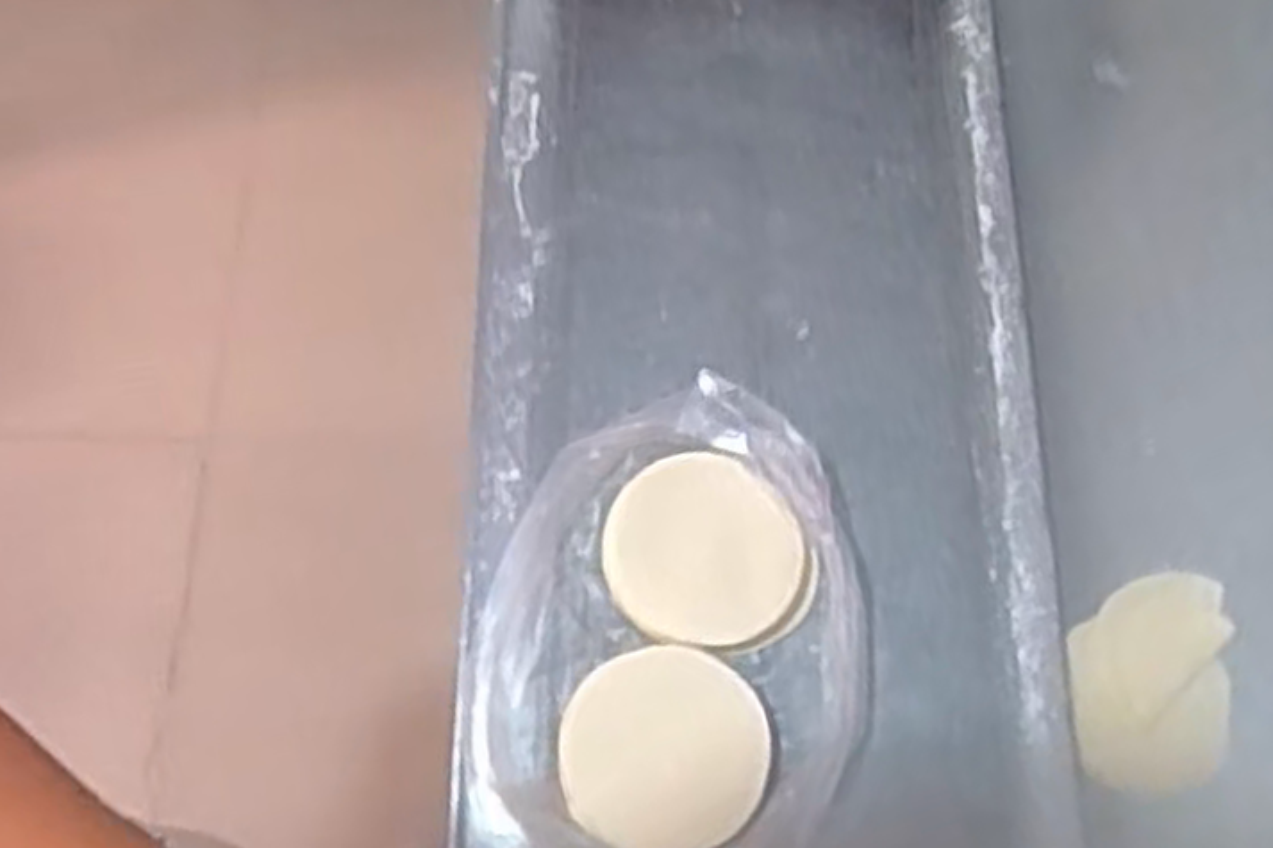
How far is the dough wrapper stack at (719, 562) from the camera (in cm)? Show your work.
Endpoints: (601, 553), (809, 553)
Real size ≈ 9.4 cm
Size in pixels = 809 - 601 = 208 px
Focal length ≈ 1430 px
Depth = focal length · real size / size in pixels = 1430 · 9.4 / 208 = 64.6 cm
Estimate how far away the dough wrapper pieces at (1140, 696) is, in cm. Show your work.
Endpoints: (1152, 573), (1152, 795)
Real size ≈ 10.1 cm
Size in pixels = 795 - 573 = 222 px
Depth = focal length · real size / size in pixels = 1430 · 10.1 / 222 = 65.1 cm
